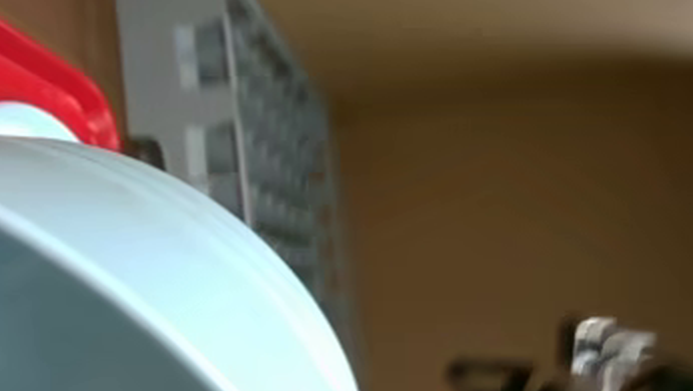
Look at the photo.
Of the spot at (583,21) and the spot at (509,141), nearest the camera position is the spot at (583,21).
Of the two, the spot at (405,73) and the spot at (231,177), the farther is the spot at (405,73).
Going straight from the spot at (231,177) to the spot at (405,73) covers 459 millimetres.
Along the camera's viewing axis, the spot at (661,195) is 1018 millimetres out.
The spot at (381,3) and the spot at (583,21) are 279 millimetres apart.
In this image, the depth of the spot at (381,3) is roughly 761 millimetres.
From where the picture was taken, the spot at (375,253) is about 1070 millimetres away.
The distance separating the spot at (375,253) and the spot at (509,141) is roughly 289 millimetres.
